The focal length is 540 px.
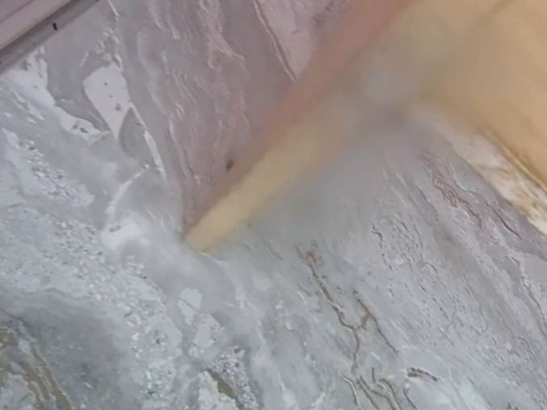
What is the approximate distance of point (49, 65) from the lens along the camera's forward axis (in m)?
0.315

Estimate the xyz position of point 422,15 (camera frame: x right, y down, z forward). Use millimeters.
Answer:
(31, -37, 108)

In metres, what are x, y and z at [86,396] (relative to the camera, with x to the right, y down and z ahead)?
(-0.078, 0.081, 0.286)

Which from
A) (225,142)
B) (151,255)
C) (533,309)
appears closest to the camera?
(151,255)

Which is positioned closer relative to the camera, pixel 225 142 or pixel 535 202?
pixel 535 202

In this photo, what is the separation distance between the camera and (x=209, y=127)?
1.091 feet

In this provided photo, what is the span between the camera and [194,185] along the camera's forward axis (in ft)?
1.061

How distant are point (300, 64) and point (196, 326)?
0.534 ft

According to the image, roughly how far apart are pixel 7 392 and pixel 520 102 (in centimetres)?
24.6

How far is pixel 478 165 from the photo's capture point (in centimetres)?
13.1

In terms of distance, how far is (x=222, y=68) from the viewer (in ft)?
1.128

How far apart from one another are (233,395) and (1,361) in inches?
3.94

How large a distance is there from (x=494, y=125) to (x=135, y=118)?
233 mm

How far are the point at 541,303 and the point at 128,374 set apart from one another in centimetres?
28.3

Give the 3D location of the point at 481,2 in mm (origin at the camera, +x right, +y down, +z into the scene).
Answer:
(39, -37, 97)

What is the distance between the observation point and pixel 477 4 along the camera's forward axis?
9.8 centimetres

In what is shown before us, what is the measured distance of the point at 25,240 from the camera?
0.295 metres

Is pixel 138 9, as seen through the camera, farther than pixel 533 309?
No

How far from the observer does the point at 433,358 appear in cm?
34.6

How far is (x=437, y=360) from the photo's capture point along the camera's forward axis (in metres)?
0.347

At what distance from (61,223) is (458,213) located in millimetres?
242

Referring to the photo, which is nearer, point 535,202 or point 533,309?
point 535,202

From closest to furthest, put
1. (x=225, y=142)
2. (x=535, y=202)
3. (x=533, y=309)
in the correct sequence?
(x=535, y=202) < (x=225, y=142) < (x=533, y=309)
